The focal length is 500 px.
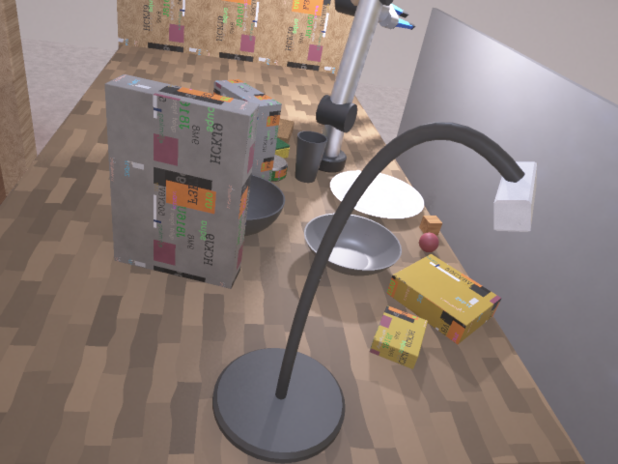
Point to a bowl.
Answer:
(356, 246)

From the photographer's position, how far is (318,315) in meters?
0.792

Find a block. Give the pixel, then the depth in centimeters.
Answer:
(431, 224), 104.7 centimeters

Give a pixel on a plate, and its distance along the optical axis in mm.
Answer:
(381, 195), 1174 mm

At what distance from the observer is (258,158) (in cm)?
103.4

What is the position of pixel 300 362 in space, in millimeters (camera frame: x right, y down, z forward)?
(-11, 179, 678)

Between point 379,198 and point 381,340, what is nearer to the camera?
point 381,340

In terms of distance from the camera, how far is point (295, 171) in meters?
1.175

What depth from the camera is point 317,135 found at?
116.7 cm

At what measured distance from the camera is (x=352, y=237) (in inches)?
38.62

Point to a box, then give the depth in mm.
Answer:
(443, 297), 816 mm

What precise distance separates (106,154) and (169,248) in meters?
0.462

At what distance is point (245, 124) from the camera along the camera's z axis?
0.659m

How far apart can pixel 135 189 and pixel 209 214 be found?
11.5cm

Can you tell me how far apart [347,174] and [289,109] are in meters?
0.477

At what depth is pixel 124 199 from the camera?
75.4 centimetres

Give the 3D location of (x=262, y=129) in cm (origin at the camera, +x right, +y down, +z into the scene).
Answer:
(-9.4, -20.7, 100.0)

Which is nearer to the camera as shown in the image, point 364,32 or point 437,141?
point 364,32

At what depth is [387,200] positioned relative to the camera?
1158 millimetres

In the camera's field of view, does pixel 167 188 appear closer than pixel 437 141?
Yes

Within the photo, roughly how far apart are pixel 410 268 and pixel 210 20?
1.436 m
